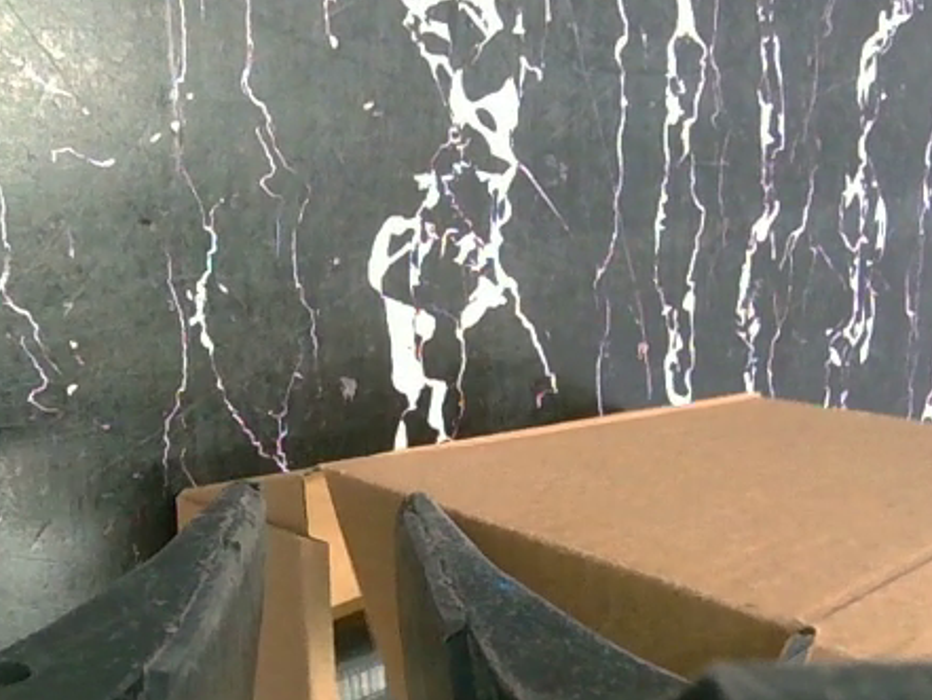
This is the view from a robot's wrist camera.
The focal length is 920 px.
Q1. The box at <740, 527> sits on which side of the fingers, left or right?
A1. Right.

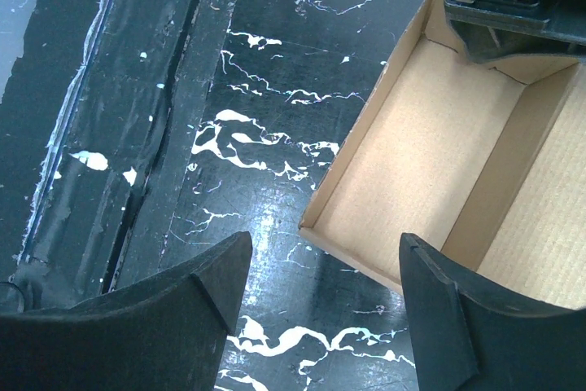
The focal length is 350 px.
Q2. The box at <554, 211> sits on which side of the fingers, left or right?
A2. Right.

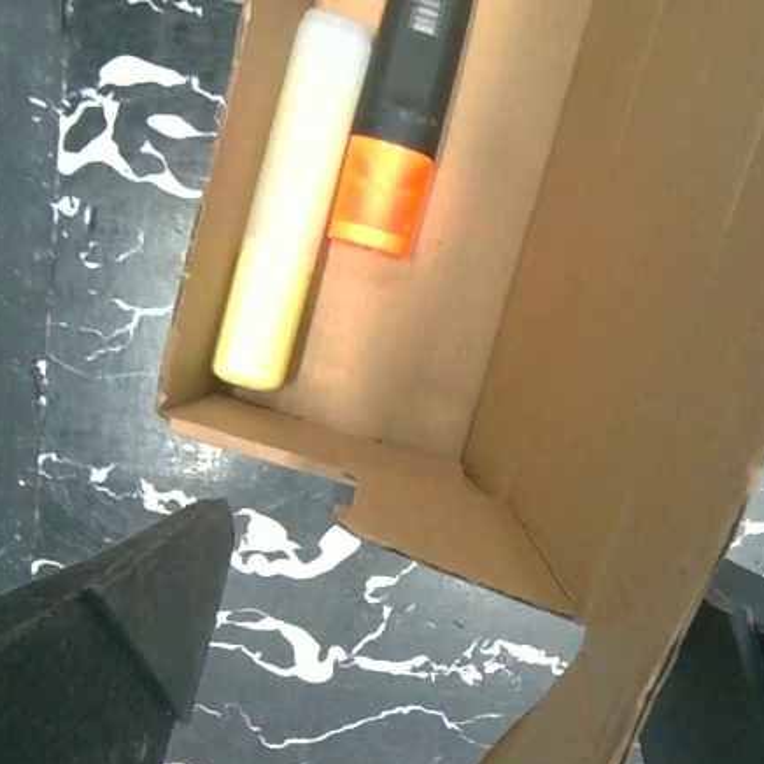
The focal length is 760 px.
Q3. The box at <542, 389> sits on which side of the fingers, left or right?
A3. Right.

